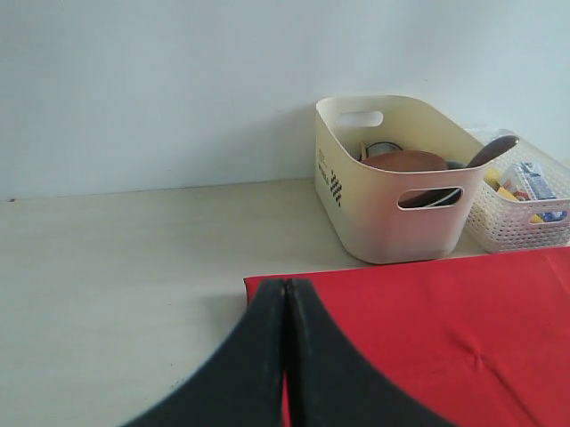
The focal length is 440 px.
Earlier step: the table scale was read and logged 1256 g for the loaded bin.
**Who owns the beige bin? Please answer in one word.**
Unknown

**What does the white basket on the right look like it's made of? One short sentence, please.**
It looks like it's made of plastic.

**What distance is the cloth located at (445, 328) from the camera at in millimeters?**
461 mm

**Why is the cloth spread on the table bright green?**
It's red, not green.

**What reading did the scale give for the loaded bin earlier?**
1256 g

